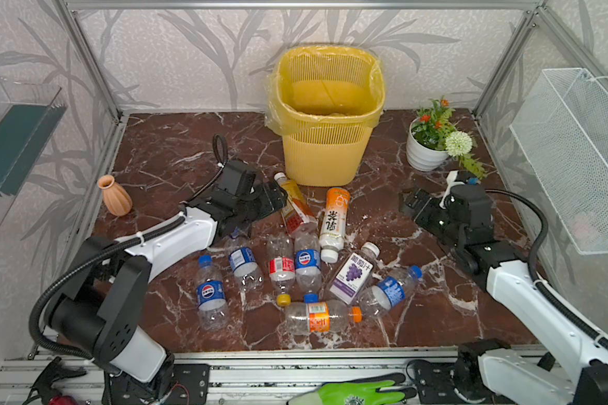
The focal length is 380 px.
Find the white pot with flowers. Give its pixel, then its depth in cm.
(432, 139), 105.5 cm
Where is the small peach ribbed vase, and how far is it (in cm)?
(116, 199), 93.7 cm
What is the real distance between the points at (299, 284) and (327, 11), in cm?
68.9
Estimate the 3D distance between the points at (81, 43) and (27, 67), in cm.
19.8
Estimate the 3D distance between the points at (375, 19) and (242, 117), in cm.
49.3
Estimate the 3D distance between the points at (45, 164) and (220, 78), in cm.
52.2
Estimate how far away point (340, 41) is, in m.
1.082
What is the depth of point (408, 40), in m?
1.078
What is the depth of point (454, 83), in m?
1.203
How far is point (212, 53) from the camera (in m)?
1.100
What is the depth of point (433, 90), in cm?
122.2
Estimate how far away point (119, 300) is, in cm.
44.8
